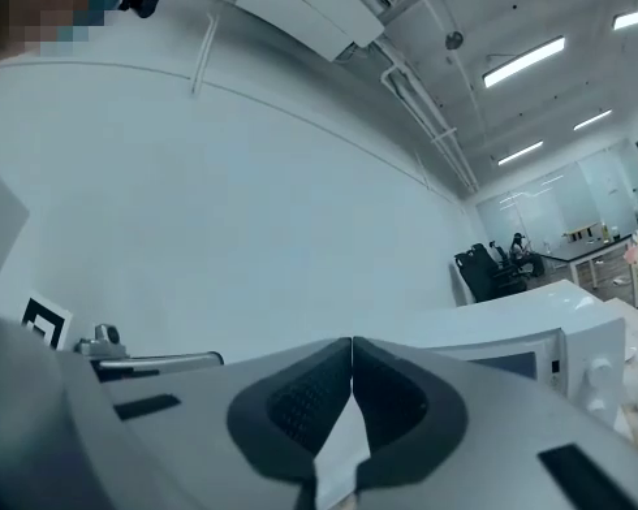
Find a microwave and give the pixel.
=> (524,337)
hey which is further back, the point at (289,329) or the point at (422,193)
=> The point at (422,193).
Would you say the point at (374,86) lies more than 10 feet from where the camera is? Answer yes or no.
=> No.
